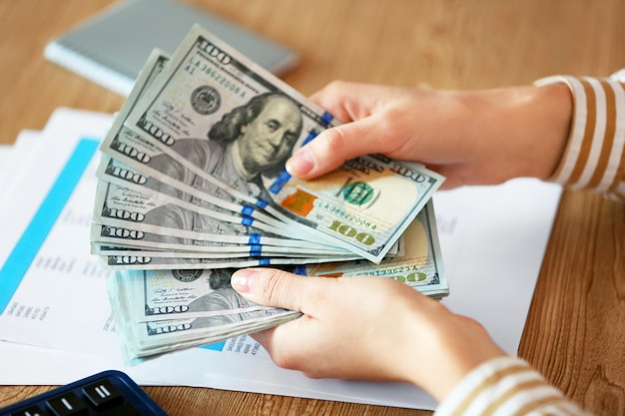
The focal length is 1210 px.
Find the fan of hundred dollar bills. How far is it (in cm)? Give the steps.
Pixel: (241, 203)
Edge pixels: (100, 185), (435, 226)
Size in the image = √((435 - 100)² + (226 - 185)²) = 337 px
Actual size ≈ 17.6 cm
Distance from the camera = focal length × actual size / size in the image = 1210 × 17.6 / 337 = 63.2 cm
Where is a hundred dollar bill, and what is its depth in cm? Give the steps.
Pixel: (258, 146)
Edge pixels: (153, 86), (407, 223)
Size in the image = √((407 - 153)² + (223 - 86)²) = 289 px
Actual size ≈ 15.7 cm
Distance from the camera = focal length × actual size / size in the image = 1210 × 15.7 / 289 = 65.7 cm
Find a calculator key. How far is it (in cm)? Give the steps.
Pixel: (103, 394)
Edge pixels: (83, 390), (123, 398)
Size in the image = √((123 - 83)² + (398 - 390)²) = 41 px
Actual size ≈ 1.8 cm
Distance from the camera = focal length × actual size / size in the image = 1210 × 1.8 / 41 = 53.1 cm
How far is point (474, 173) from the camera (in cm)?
68.8
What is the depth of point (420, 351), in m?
0.534
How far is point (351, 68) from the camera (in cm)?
80.2
